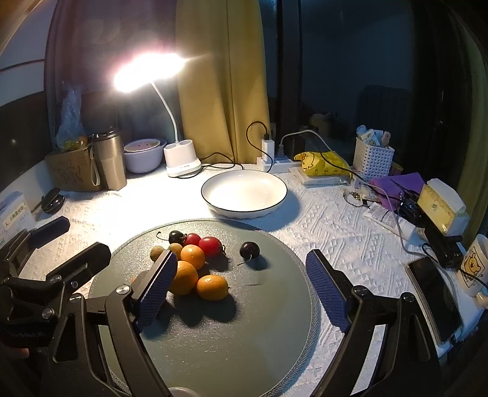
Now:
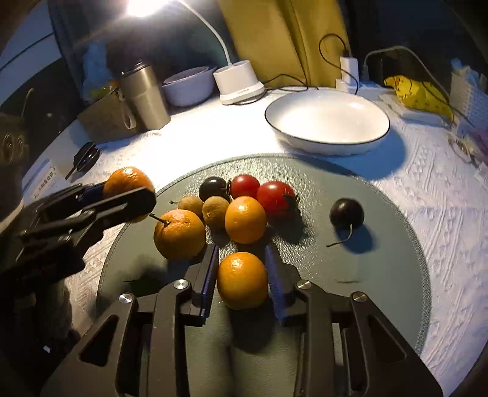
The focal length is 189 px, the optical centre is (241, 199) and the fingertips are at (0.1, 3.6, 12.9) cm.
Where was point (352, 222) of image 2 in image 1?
[252, 254]
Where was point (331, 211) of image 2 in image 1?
[240, 249]
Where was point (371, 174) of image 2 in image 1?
[269, 228]
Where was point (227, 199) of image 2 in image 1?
[182, 244]
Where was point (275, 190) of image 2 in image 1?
[209, 241]
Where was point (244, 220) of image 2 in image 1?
[193, 256]
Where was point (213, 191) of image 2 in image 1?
[174, 239]
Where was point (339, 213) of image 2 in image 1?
[243, 249]
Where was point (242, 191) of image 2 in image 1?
[190, 242]
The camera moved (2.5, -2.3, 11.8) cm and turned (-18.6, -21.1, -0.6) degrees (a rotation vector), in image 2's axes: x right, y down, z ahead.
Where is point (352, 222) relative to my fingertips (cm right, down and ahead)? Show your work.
Match in image 1: (252, 254)
Lens distortion: significant, but it mostly cancels in the depth
Without the rotation = (252, 254) rotated by (18.6, 21.1, 0.6) degrees = (325, 193)
Shift in y = 193 - 222 = -29 px
Pixels from centre = 193 - 199 = -6 px
Depth = (focal length · move down - pixels from centre · move ahead) / shift = (189 · (-2.3) - (-6) · 11.8) / (-29) = (-434.7 - (-70.8)) / (-29) = -363.9 / (-29) = 12.5 cm
Right of the camera ≈ 8.4 cm
Down from the camera ≈ 1.8 cm
From the fingertips = (right, down, depth) - fingertips = (8.4, 1.8, 12.5) - (0.1, 3.6, 12.9) = (8.3, -1.8, -0.4) cm
Between the fingers? no
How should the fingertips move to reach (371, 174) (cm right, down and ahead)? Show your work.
Match in image 1: (269, 228)
Lens distortion: too large to triangulate
Estimated depth ≈ 16.4 cm
Right of the camera ≈ 13.7 cm
Down from the camera ≈ -2.6 cm
From the fingertips = (right, down, depth) - fingertips = (13.7, -2.6, 16.4) - (0.1, 3.6, 12.9) = (13.6, -6.2, 3.5) cm
Between the fingers? no
